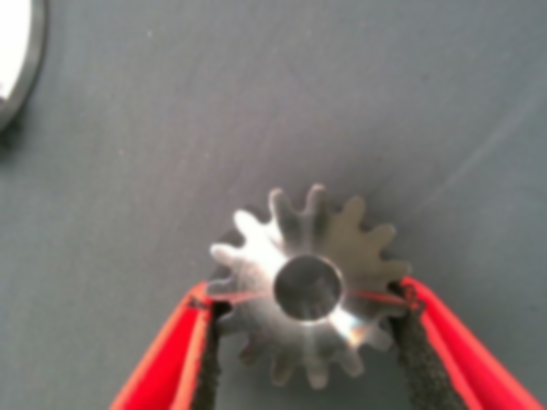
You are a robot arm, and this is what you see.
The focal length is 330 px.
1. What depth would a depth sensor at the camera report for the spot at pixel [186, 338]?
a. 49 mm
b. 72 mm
b
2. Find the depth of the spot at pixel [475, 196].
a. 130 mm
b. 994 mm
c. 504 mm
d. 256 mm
a
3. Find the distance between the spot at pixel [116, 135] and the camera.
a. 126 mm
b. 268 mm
a
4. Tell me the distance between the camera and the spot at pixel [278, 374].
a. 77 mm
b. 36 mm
a
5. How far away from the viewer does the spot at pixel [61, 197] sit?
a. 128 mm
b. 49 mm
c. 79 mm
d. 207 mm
a
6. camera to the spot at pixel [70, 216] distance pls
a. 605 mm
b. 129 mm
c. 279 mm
b
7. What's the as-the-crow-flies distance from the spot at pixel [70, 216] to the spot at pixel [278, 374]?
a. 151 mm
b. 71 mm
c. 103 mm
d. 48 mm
c
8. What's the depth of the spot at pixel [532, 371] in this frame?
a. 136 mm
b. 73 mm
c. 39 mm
a
